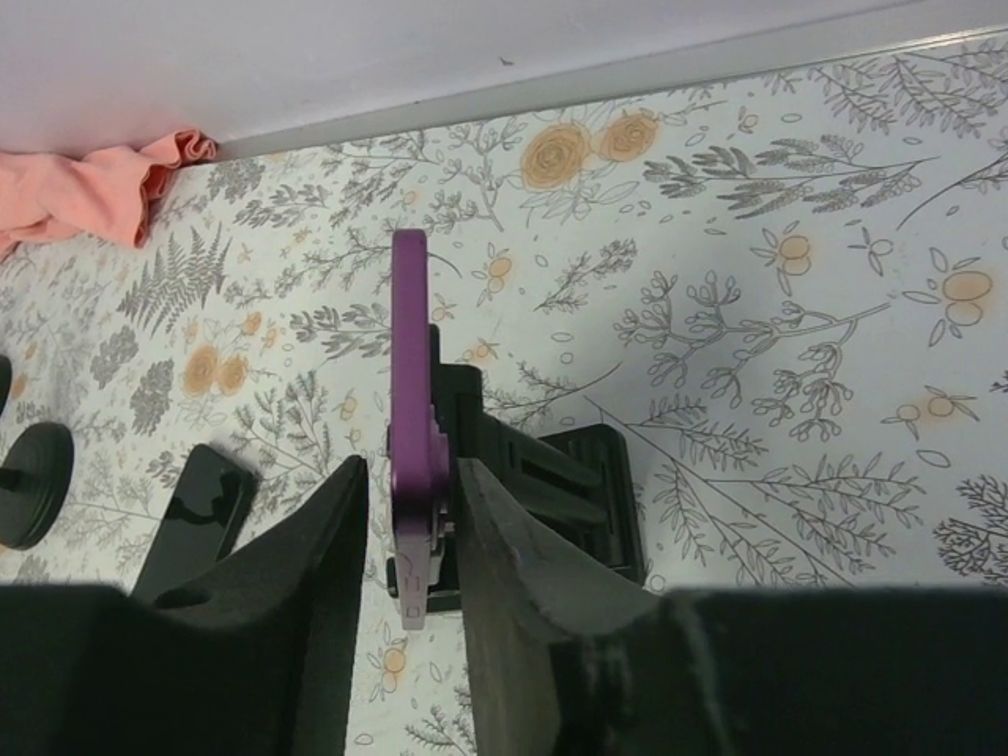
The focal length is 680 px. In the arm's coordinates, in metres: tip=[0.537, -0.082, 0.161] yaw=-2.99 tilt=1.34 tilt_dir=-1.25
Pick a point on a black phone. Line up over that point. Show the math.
Black phone: pixel (207, 511)
Going straight down, the gripper lands at: (651, 561)
Gap right in the picture: about -0.272 m
Gap up in the picture: about 0.058 m
Picture right, in the arm's axes = (cos(yaw), sin(yaw)) = (cos(-2.99), sin(-2.99)) = (-0.989, -0.151)
Picture up, in the arm's axes = (-sin(yaw), cos(yaw)) = (0.151, -0.989)
Move = gap right * picture right + gap up * picture up = -0.272 * (-0.989, -0.151) + 0.058 * (0.151, -0.989) = (0.278, -0.016) m
Goal = tip + move = (0.537, -0.082) + (0.278, -0.016) = (0.815, -0.098) m
Distance to move = sqrt(0.278^2 + (-0.016)^2) = 0.278 m
Lined up before the move (within 0.02 m)? 0.278 >= 0.02, so no
